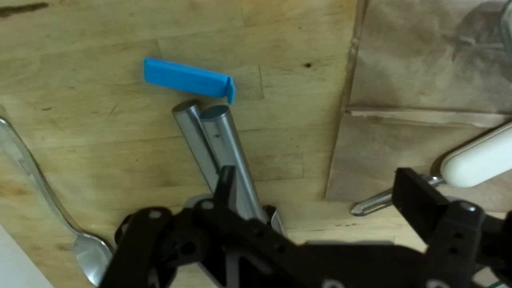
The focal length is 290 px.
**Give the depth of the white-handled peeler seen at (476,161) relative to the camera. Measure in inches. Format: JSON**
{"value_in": 7.6}

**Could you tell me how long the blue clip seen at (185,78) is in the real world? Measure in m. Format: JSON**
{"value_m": 0.060}

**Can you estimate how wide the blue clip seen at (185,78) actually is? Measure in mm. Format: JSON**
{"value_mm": 16}

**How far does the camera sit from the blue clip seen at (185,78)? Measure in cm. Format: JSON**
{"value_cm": 18.4}

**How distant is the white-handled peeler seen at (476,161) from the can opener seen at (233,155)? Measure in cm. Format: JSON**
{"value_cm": 15.9}

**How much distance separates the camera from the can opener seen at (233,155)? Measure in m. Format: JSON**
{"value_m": 0.183}

